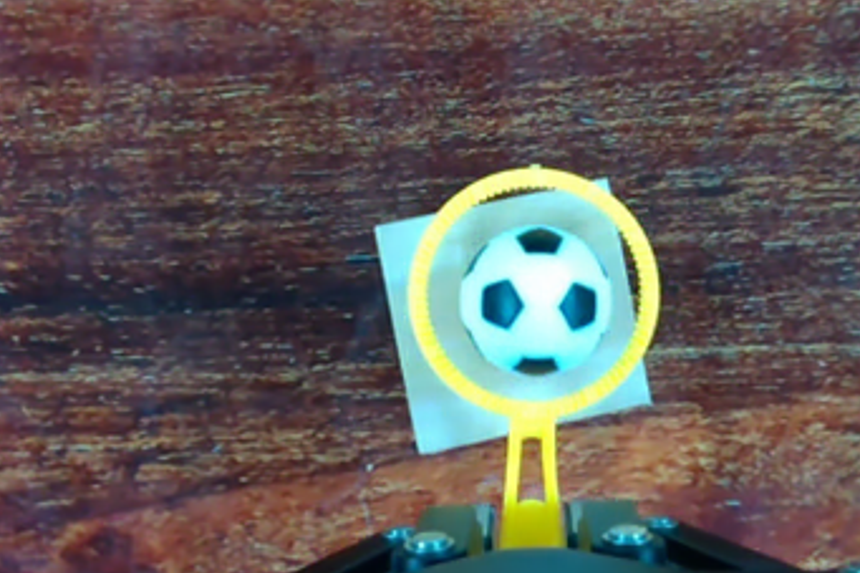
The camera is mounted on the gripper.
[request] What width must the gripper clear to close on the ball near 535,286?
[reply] 3.4 centimeters
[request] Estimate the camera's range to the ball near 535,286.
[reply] 25.2 centimeters
